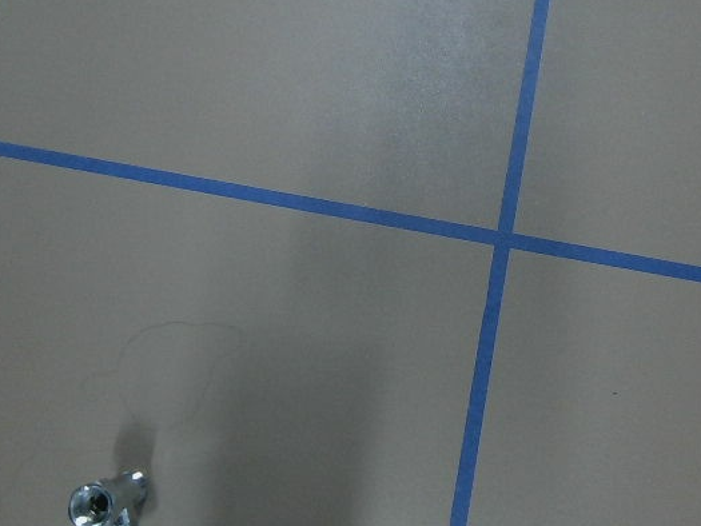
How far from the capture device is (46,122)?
1.421ft

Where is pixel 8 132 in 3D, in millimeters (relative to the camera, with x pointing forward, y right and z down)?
(433, -241, -92)

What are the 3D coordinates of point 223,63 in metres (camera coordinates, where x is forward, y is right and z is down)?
(0.434, -0.090, -0.142)

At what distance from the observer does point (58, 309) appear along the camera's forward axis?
1.343 ft

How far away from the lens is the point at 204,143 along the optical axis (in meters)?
0.42

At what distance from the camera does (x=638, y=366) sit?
0.39m

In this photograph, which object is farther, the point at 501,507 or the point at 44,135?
the point at 44,135

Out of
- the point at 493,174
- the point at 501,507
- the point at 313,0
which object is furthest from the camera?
the point at 313,0

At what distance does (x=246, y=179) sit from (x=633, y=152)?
0.855 ft

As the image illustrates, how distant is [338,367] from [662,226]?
0.753 ft

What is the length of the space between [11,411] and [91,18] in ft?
0.92

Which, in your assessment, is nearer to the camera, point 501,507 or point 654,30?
point 501,507

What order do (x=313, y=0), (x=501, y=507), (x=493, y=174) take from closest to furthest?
(x=501, y=507) < (x=493, y=174) < (x=313, y=0)

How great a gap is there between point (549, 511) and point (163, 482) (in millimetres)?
237

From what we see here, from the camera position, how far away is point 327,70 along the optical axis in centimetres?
42.9

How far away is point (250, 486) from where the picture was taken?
0.38 meters

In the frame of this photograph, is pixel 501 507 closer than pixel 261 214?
Yes

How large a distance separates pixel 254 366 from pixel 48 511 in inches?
6.10

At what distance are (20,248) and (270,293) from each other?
0.570 feet

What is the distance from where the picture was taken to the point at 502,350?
1.282ft

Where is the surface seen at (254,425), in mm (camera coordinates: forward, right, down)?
(390, -60, 102)

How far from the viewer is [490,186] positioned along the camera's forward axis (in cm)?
40.9

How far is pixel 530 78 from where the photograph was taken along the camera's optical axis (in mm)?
421
